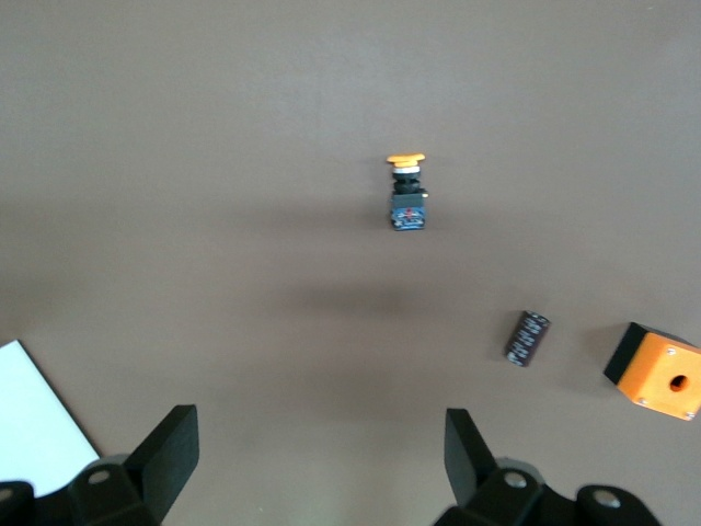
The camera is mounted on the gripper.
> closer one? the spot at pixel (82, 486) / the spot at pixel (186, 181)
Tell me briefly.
Going with the spot at pixel (82, 486).
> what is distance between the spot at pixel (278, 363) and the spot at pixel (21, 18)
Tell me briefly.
Best guess: 46.3 centimeters.
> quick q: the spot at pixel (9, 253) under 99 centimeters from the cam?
Yes.
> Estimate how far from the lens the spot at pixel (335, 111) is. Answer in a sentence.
The depth is 45.3 centimeters.
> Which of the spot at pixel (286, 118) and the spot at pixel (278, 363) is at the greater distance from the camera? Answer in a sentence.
That would be the spot at pixel (278, 363).
